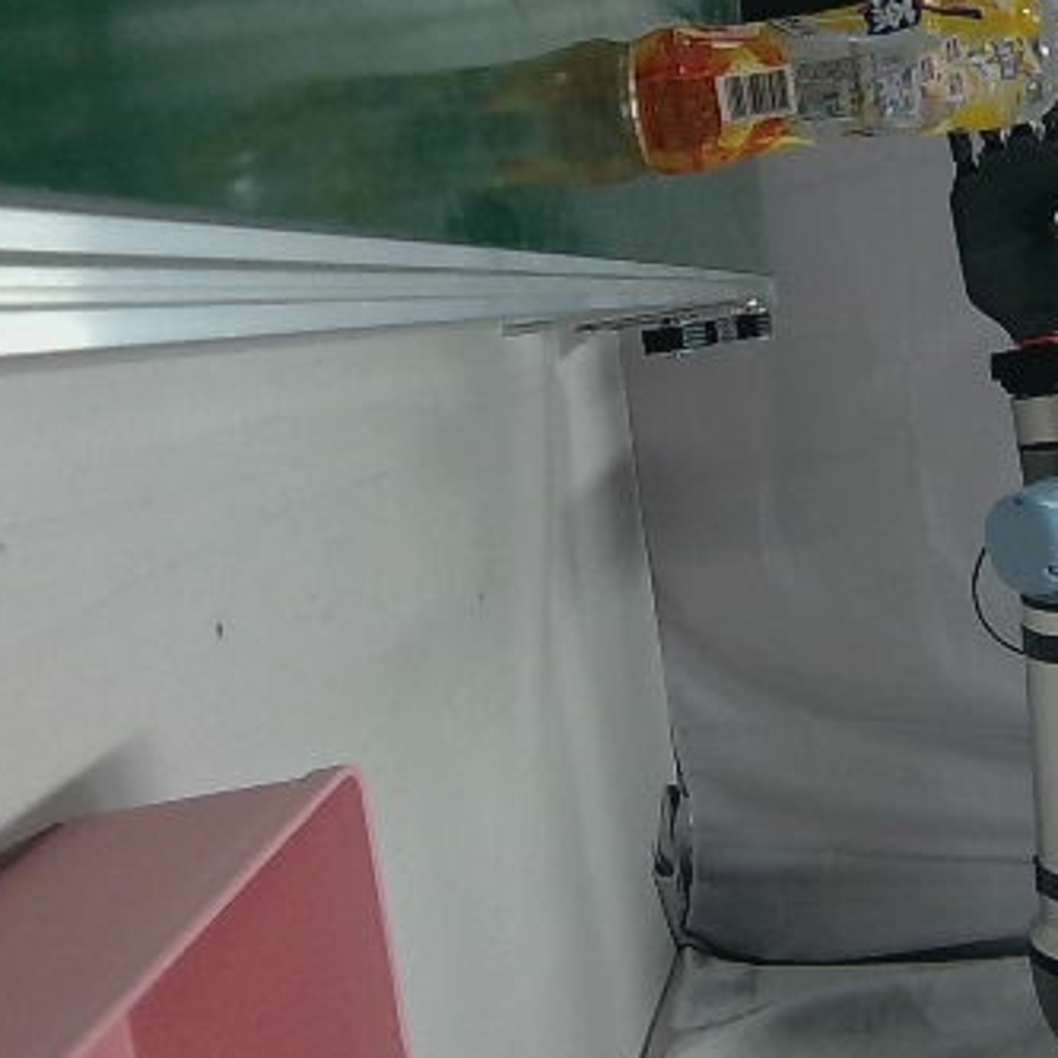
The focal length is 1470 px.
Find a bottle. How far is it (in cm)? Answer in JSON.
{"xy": [973, 55], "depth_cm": 70.4}
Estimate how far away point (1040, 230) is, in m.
1.150
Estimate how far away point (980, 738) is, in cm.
156.1
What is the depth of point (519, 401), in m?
1.164
